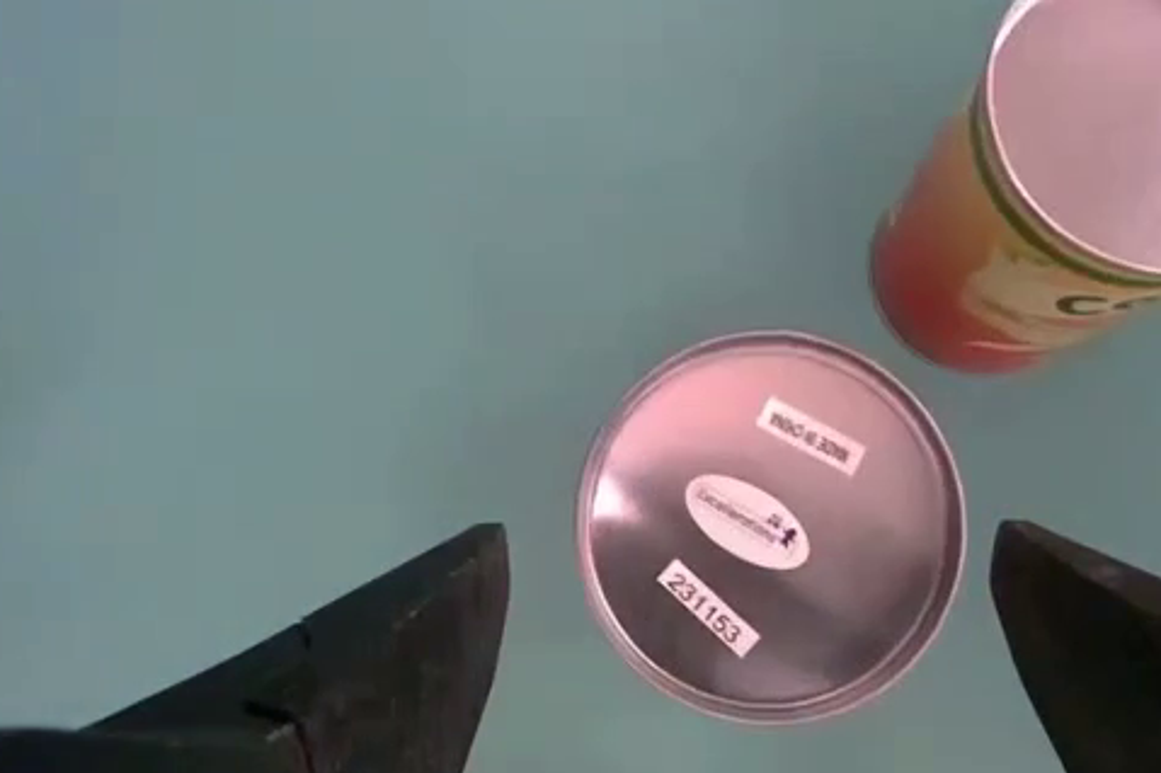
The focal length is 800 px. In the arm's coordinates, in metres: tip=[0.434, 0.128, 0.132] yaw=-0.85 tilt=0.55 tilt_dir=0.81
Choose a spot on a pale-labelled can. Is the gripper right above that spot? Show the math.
Pale-labelled can: pixel (1133, 161)
Going straight down, the gripper lands at: (765, 571)
Error right in the image ≈ 0.070 m
Error up in the image ≈ 0.075 m
Image right, in the arm's axes = (cos(yaw), sin(yaw)) = (cos(-0.85), sin(-0.85)) = (0.660, -0.751)
Image up, in the arm's axes = (-sin(yaw), cos(yaw)) = (0.751, 0.660)
Move = error right × image right + error up × image up = 0.070 × (0.660, -0.751) + 0.075 × (0.751, 0.660) = (0.103, -0.003) m
Target = tip + move = (0.434, 0.128) + (0.103, -0.003) = (0.537, 0.125) m
Length of the move = √(0.103² + (-0.003)²) = 0.103 m
Lined up (within 0.02 m)? 0.103 ≥ 0.02, so no
